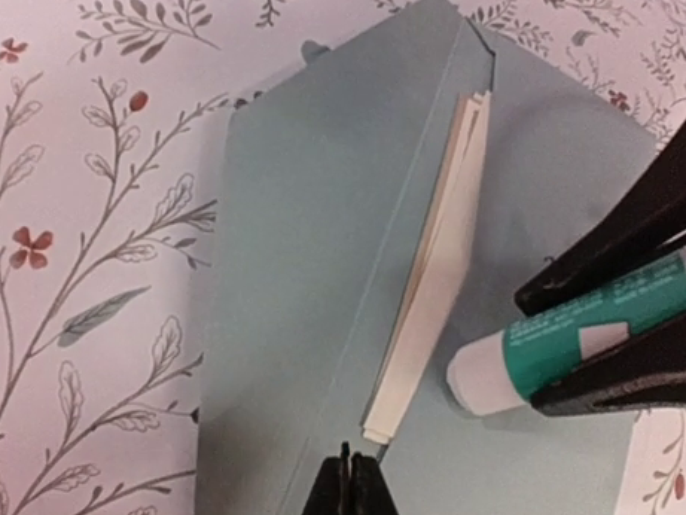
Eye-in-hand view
| the surface at 127,185 vs the surface at 360,490 nearer camera | the surface at 360,490 |
| front-most of the surface at 151,119, the surface at 505,341 | the surface at 505,341 |
| the surface at 500,497 depth value | 5.4 in |
| depth of the surface at 584,128 | 7.7 in |
| the surface at 592,408 distance to camera | 4.4 in |
